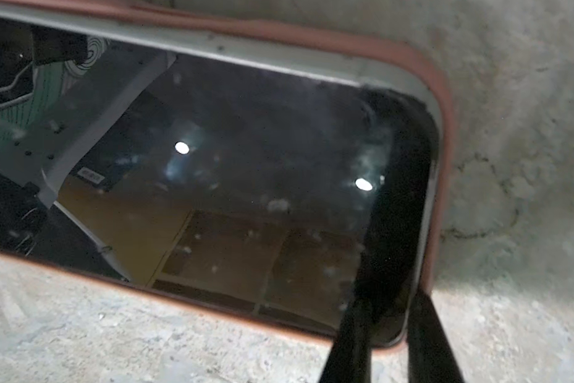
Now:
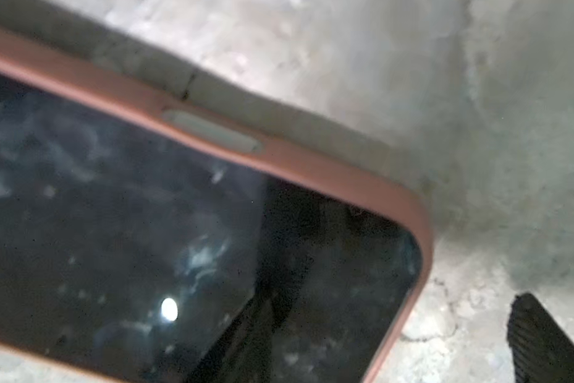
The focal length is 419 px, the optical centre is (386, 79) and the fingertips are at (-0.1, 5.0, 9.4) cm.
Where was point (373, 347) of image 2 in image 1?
[410, 249]
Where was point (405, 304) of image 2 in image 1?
[431, 192]
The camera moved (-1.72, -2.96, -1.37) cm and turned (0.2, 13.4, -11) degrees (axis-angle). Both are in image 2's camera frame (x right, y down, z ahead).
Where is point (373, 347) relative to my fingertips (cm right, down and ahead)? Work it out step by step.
In image 1: (410, 249)
Lens distortion: small
With the camera's turn undone = (410, 249) rotated by (-0.2, -13.4, 11) degrees = (278, 247)
Disparity in y = 247 − 347 = -100 px
Pixels from centre = 247 − 79 = 168 px
Depth = (focal length × move down − pixels from centre × move ahead) / disparity = (419 × (-2.96) − 168 × (-1.37)) / (-100) = (-1240.24 − (-230.16)) / (-100) = -1010.08 / (-100) = 10.1 cm
Right of the camera ≈ -0.3 cm
Down from the camera ≈ 6.1 cm
Offset = (right, down, depth) − fingertips = (-0.3, 6.1, 10.1) − (-0.1, 5.0, 9.4) = (-0.2, 1.1, 0.7) cm
Would the fingertips close on that exact spot? maybe
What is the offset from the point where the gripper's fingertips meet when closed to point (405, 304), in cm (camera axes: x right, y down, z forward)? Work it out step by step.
In image 1: (431, 192)
Lens distortion: small
With the camera's turn undone = (431, 192) rotated by (-0.2, -13.4, 11) degrees = (310, 192)
Disparity in y = 192 − 304 = -112 px
Pixels from centre = 192 − 79 = 113 px
Depth = (focal length × move down − pixels from centre × move ahead) / disparity = (419 × (-2.96) − 113 × (-1.37)) / (-112) = (-1240.24 − (-154.81)) / (-112) = -1085.43 / (-112) = 9.7 cm
Right of the camera ≈ 0.4 cm
Down from the camera ≈ 4.9 cm
Offset = (right, down, depth) − fingertips = (0.4, 4.9, 9.7) − (-0.1, 5.0, 9.4) = (0.5, -0.1, 0.3) cm
Would the fingertips close on that exact spot? yes
